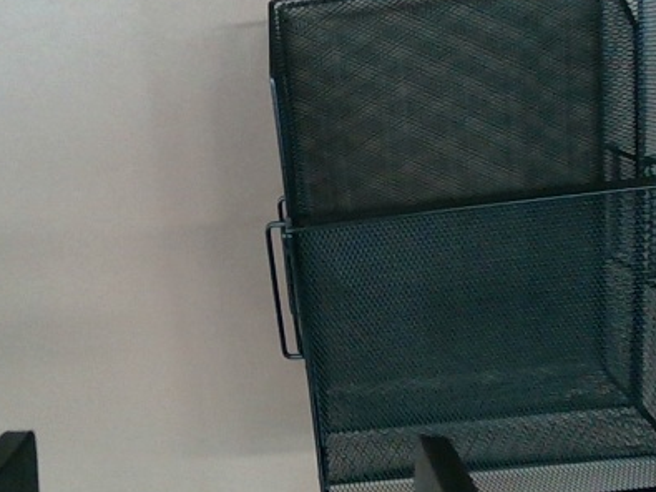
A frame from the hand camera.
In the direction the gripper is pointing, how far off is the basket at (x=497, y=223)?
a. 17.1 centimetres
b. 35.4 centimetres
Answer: b.
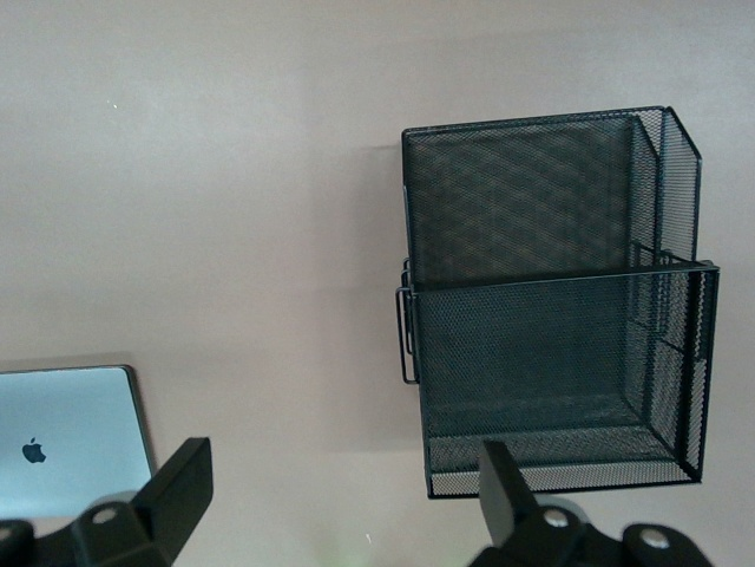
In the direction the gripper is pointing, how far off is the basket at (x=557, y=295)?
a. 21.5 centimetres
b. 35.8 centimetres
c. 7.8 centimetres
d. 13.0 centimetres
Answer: b.
